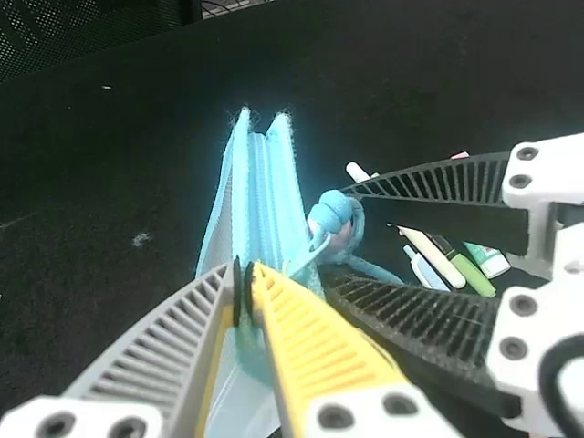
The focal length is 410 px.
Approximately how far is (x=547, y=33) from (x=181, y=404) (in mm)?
581

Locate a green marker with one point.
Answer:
[467, 270]

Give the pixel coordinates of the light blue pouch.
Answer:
[260, 182]

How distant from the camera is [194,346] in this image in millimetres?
96

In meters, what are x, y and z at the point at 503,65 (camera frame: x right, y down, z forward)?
(0.243, -0.175, 0.474)

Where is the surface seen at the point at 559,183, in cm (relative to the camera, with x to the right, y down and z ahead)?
(8.4, -1.1, 13.0)

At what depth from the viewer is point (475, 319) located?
112 millimetres

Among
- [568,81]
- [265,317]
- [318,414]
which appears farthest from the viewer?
[568,81]

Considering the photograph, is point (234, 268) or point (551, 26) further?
point (551, 26)

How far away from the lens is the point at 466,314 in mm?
115

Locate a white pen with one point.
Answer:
(429, 256)

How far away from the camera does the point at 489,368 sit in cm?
9.8

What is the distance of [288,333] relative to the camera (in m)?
0.103

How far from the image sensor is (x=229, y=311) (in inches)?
4.84

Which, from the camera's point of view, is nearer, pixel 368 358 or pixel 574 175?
pixel 368 358

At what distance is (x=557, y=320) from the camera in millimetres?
97

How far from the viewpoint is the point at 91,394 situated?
79 mm

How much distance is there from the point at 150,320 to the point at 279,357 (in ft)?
0.108

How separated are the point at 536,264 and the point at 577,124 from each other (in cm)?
34.1

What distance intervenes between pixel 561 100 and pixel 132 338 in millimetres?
485
